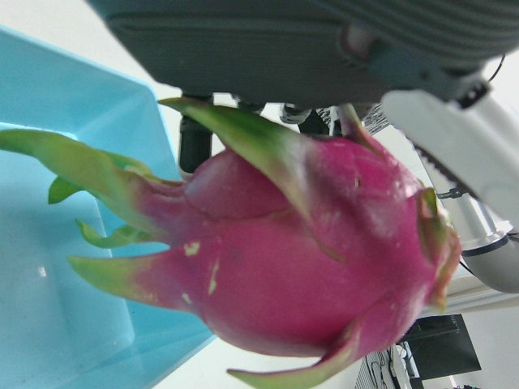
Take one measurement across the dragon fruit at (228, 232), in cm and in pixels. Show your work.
Physical size ≈ 7.5 cm
Edge pixels: (224, 341), (234, 108)
Size in the image = sqrt((234 - 224)^2 + (341 - 108)^2) = 233 px
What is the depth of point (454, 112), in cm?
8.1
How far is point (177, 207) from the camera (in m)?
0.13
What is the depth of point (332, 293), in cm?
10.5
